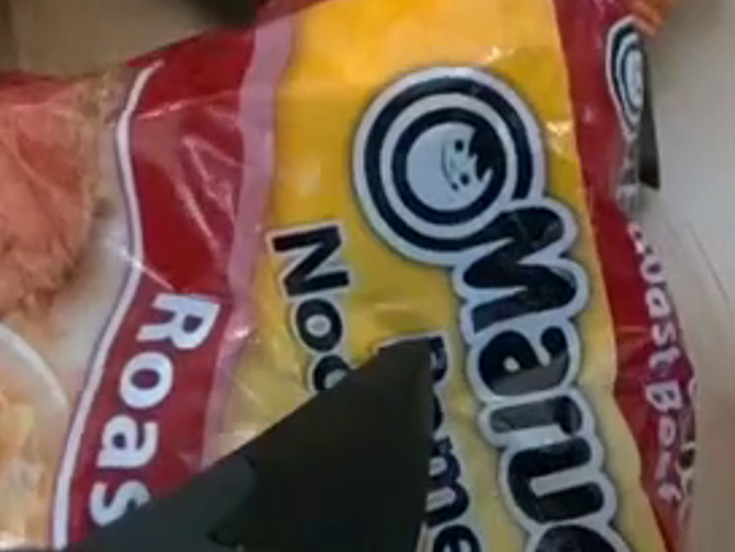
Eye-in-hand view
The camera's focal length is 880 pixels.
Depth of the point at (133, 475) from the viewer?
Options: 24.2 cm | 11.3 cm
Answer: 11.3 cm
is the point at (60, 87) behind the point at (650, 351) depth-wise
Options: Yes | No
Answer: Yes
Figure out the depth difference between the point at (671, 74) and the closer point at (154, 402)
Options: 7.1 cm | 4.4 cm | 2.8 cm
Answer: 2.8 cm
